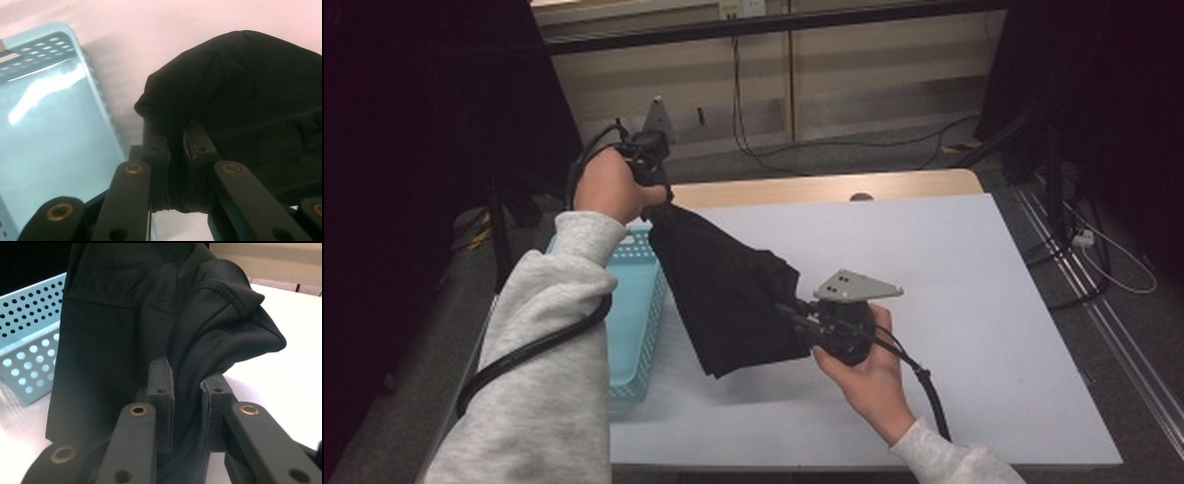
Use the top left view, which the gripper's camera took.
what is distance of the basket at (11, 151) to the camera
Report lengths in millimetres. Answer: 288mm
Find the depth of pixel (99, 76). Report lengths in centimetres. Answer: 28.6cm
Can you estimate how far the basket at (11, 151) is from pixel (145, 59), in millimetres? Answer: 222mm
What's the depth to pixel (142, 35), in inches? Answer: 11.1in
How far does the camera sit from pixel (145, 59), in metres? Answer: 0.289m
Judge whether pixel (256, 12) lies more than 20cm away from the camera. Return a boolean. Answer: true
